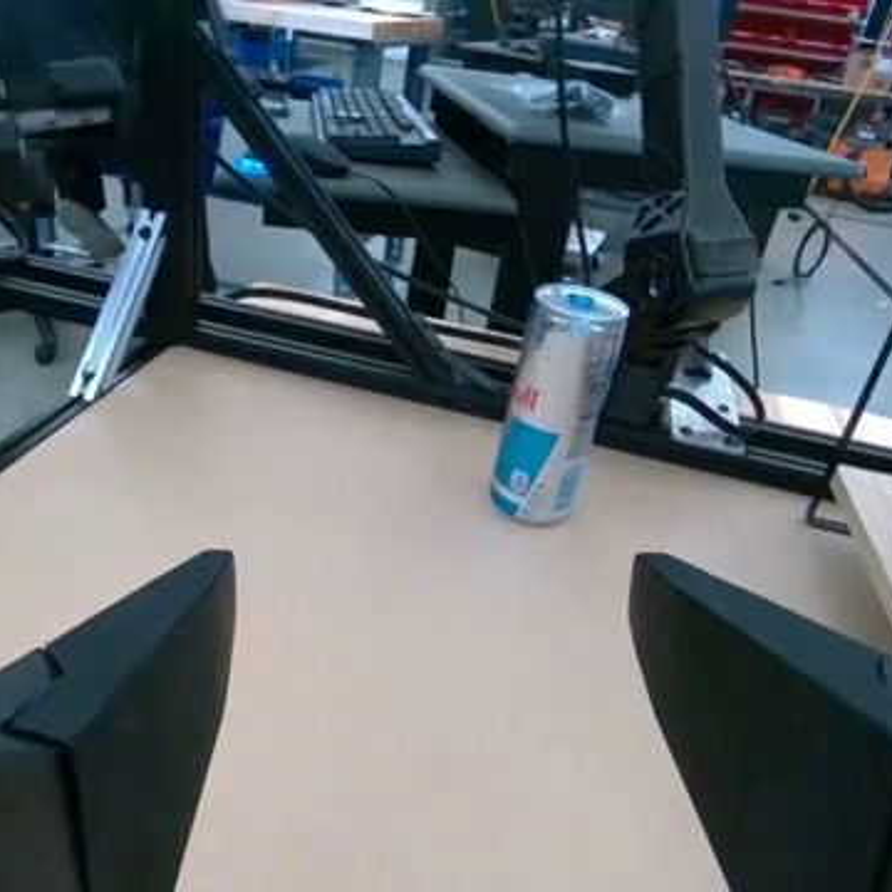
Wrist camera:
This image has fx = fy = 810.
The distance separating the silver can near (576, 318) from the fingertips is thirty-seven centimetres.
